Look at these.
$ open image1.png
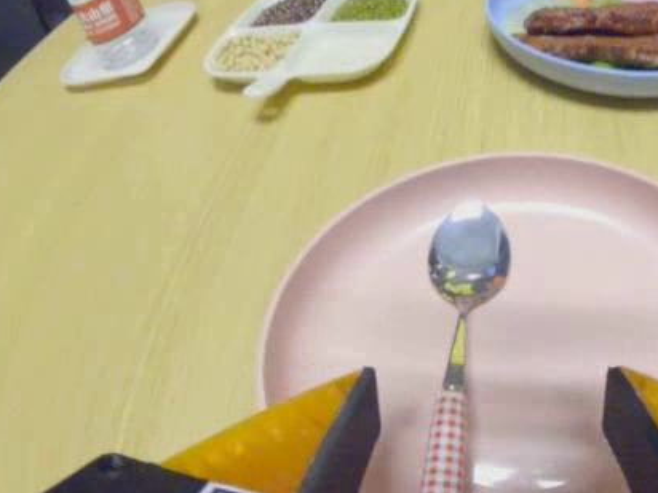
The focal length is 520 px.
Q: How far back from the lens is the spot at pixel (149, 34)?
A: Maybe 16.9 inches.
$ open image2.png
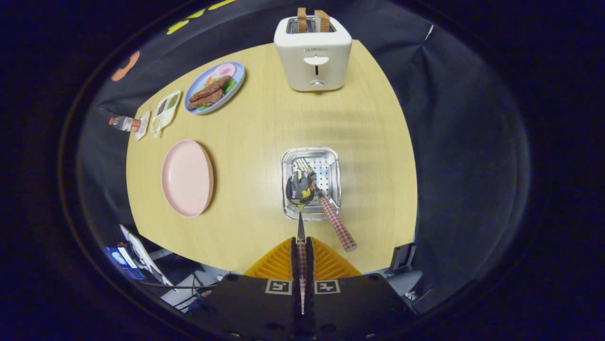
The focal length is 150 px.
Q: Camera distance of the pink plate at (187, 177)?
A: About 12.3 inches.
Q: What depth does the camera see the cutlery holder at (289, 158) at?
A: Looks like 11.8 inches.
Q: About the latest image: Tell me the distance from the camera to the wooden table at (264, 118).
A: That's 12.2 inches.
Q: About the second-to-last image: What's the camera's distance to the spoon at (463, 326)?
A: Depth: 8.1 inches.
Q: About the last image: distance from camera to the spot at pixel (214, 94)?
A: Estimated at 11.1 inches.
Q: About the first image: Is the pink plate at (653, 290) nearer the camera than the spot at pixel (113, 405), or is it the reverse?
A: Pretty sure it's the pink plate at (653, 290).
